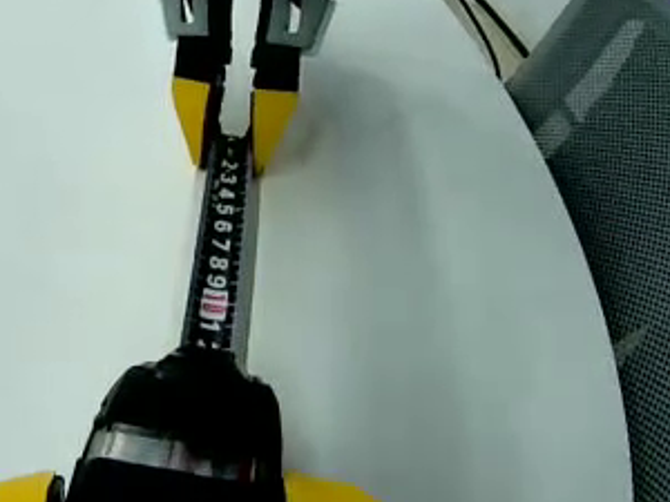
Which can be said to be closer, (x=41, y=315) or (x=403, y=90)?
(x=41, y=315)

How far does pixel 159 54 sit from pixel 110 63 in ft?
0.122

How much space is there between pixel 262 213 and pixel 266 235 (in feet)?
0.046

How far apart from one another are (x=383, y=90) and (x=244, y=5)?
0.534 ft

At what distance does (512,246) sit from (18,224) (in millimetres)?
265

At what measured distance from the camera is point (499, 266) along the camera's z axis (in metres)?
0.244

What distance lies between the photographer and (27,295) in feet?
0.580

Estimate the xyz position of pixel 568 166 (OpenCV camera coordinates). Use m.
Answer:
(0.179, -0.061, 0.319)

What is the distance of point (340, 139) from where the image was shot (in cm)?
27.9

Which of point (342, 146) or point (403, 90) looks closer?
point (342, 146)

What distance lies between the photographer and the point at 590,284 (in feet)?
0.827

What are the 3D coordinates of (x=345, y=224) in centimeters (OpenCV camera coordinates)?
(0.5, -1.3, 23.8)

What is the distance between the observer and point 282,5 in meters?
0.205

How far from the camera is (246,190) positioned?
227 millimetres

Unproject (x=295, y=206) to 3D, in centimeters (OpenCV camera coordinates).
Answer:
(-2.0, -2.3, 23.9)

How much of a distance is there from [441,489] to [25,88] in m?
0.348

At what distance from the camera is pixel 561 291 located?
0.244 meters

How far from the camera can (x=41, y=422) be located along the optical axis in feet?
0.481

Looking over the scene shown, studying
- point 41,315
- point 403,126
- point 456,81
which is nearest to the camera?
point 41,315

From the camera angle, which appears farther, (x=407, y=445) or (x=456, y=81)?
(x=456, y=81)

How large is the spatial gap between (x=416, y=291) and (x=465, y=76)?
8.86 inches

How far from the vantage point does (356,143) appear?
0.917 ft

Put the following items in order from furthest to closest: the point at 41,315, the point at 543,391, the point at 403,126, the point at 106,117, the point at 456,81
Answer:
the point at 456,81
the point at 403,126
the point at 106,117
the point at 543,391
the point at 41,315
